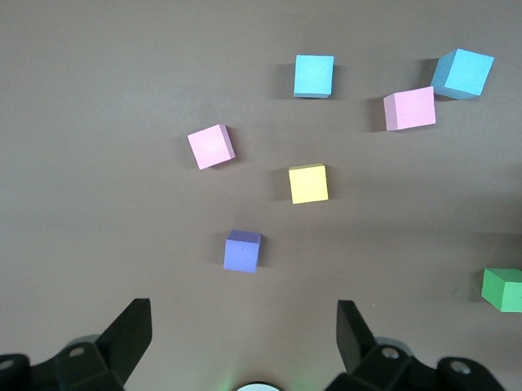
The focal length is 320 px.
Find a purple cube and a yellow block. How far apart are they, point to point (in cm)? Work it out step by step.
Purple cube: pixel (243, 250), depth ~ 58.4 cm
Yellow block: pixel (308, 183), depth ~ 54.9 cm
Gap in the image plane ~ 16.8 cm
Depth gap = 58.4 - 54.9 = 3.5 cm
Distance = sqrt(gap in the image plane**2 + depth gap**2) = sqrt(16.8**2 + 3.5**2) = 17.2 cm
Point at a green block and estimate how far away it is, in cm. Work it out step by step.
Position in the image: (502, 289)
Opposite edges: (501, 268), (501, 311)
Size in the image = 311 - 268 = 43 px
True size ~ 8.1 cm
Distance = focal length * true size / size in the image = 320 * 8.1 / 43 = 60.3 cm
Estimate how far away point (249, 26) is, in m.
0.563
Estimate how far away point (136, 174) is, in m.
0.631
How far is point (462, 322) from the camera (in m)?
0.645
